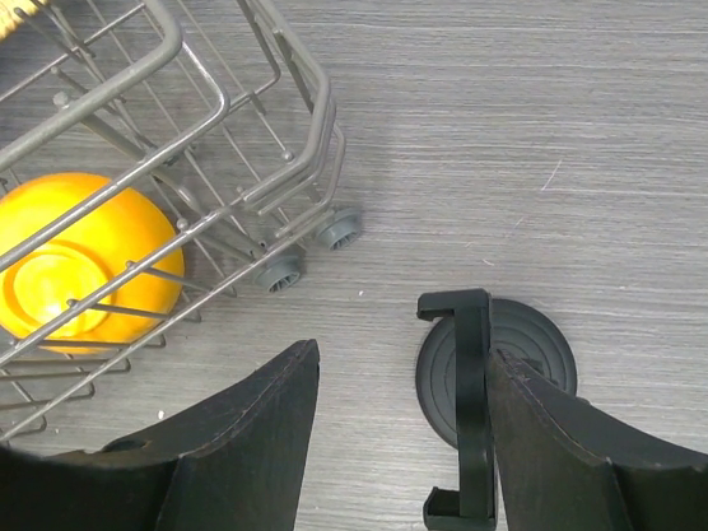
**Question:** Give me the side offset to the yellow-orange round bowl seen at (129, 227), measured from the fingertips. Round it.
**Answer:** Should be 6 inches left.

**Question:** If we only count the gripper's forward direction, how far is the yellow-orange round bowl seen at (129, 227) from the fingertips? Round it.
**Answer:** The yellow-orange round bowl seen at (129, 227) is 5 inches ahead.

